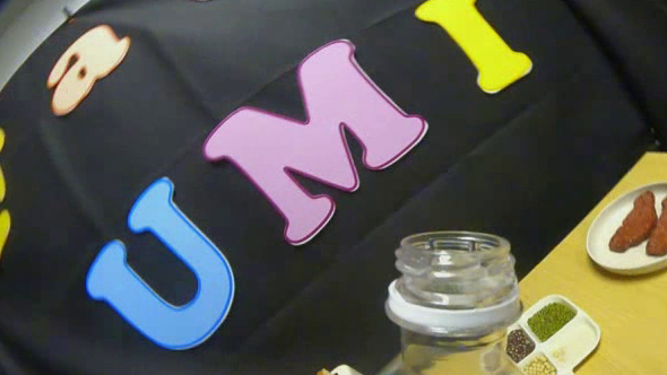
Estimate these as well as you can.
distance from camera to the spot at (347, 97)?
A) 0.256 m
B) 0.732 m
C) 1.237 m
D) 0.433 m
B)
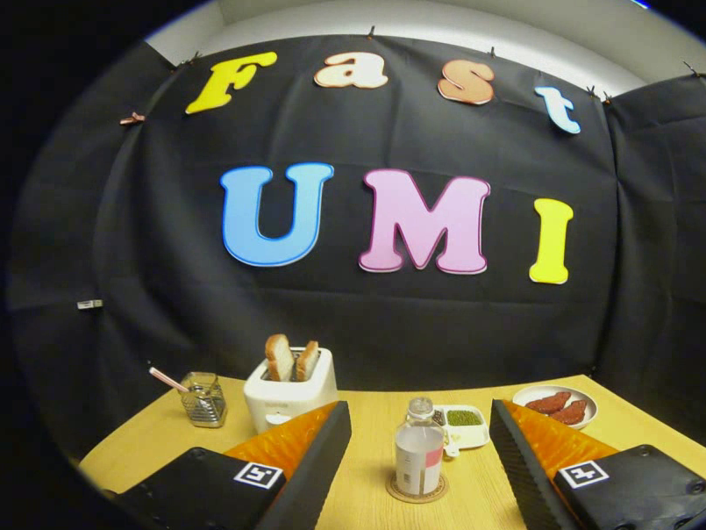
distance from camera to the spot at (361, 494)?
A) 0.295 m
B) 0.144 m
A)
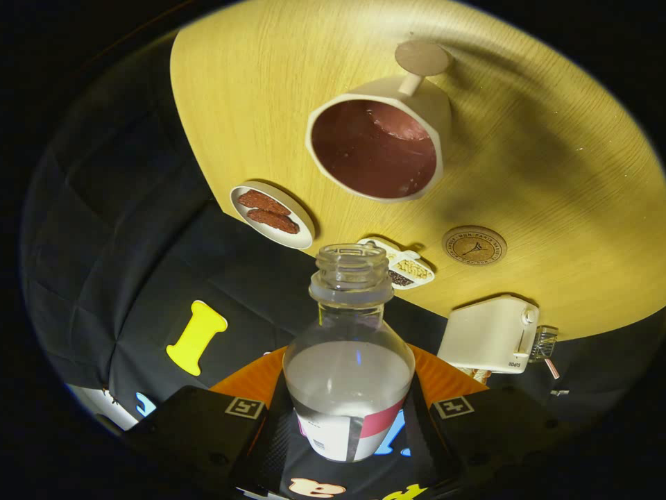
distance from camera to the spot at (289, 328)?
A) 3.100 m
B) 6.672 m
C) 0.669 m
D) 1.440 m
C)
